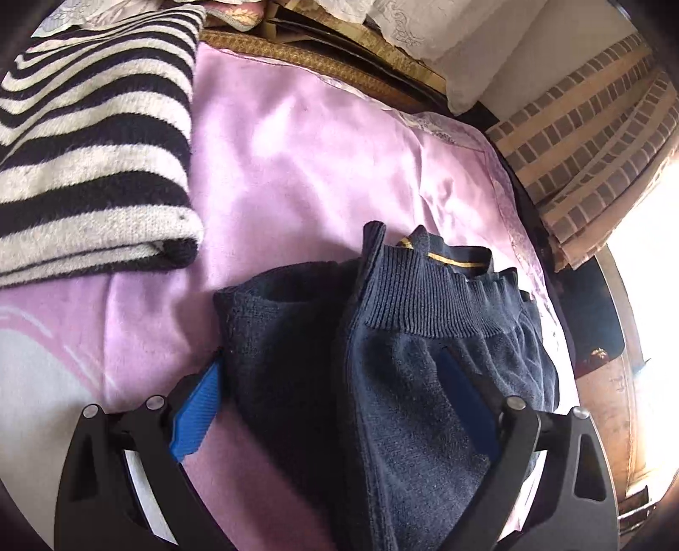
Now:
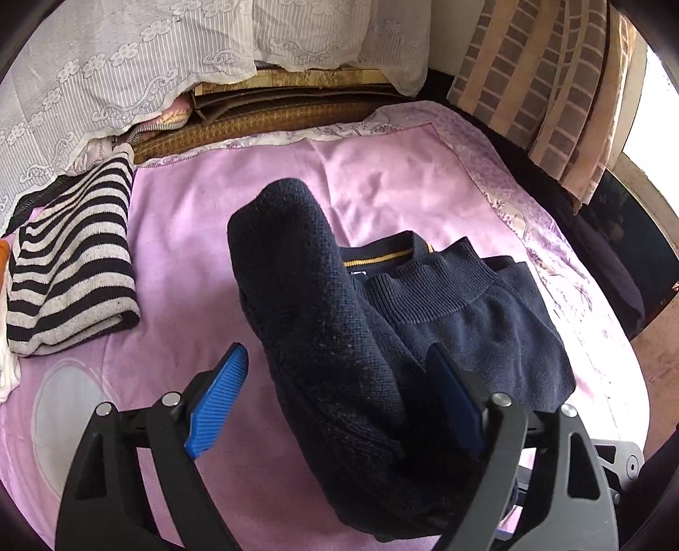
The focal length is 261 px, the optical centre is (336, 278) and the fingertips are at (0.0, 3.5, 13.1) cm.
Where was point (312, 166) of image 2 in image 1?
[409, 145]
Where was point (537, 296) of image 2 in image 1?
[541, 330]
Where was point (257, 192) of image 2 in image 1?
[363, 143]
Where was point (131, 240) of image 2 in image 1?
[192, 121]
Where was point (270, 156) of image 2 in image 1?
[370, 112]
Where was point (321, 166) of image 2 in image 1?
[419, 150]
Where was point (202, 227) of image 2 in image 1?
[297, 153]
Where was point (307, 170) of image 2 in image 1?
[405, 145]
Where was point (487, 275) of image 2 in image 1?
[520, 303]
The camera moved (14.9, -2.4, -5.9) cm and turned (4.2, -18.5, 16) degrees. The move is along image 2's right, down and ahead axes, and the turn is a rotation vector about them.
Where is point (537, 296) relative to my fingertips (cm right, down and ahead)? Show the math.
Match in image 1: (541, 330)
Lens distortion: too large to triangulate
Depth by eye ≈ 22.8 cm
Right of the camera ≈ 22.5 cm
Down from the camera ≈ 2.0 cm
From the fingertips = (right, down, depth) − fingertips = (22.5, 2.0, 22.8) − (0.0, 3.5, 13.1) = (22.5, -1.5, 9.7) cm
Between the fingers? no
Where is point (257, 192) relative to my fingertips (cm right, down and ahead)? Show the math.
Match in image 1: (363, 143)
Lens distortion: noticeable, but triangulation still works here
With the camera's turn undone = (363, 143) rotated by (-4.2, 18.5, -16) degrees = (412, 144)
Disparity in x = 412 − 257 = 155 px
Pixels from centre = 412 − 336 = 76 px
Depth = (focal length × move right − pixels from centre × move ahead) ÷ disparity = (261 × 14.9 − 76 × (-5.9)) ÷ 155 = (3888.9 − (-448.4)) ÷ 155 = 4337.3 ÷ 155 = 28.0 cm
Right of the camera ≈ -9.1 cm
Down from the camera ≈ -9.9 cm
From the fingertips = (right, down, depth) − fingertips = (-9.1, -9.9, 28.0) − (0.0, 3.5, 13.1) = (-9.1, -13.4, 14.9) cm
Between the fingers? no
